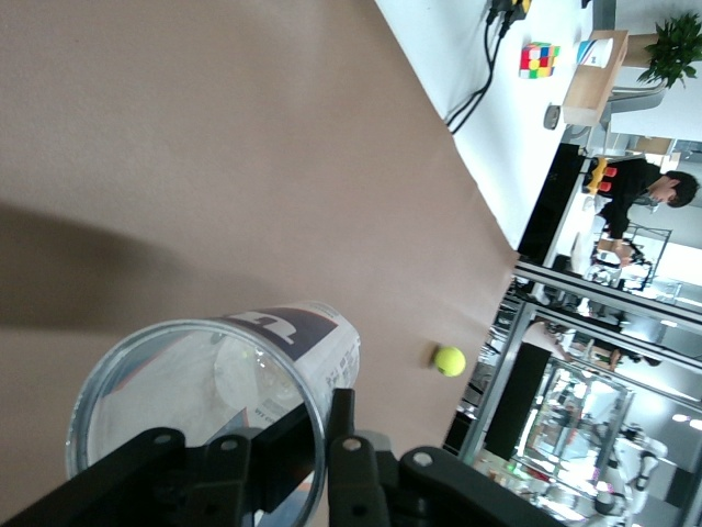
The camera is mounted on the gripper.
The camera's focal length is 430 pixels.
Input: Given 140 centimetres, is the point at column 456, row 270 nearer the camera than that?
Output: yep
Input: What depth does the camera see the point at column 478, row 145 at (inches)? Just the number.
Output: 31.9
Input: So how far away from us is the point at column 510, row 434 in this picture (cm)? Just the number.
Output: 174.2
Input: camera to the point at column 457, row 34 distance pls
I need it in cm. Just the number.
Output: 62.2
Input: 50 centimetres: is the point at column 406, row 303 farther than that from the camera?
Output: yep
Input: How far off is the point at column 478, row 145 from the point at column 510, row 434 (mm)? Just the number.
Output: 1370
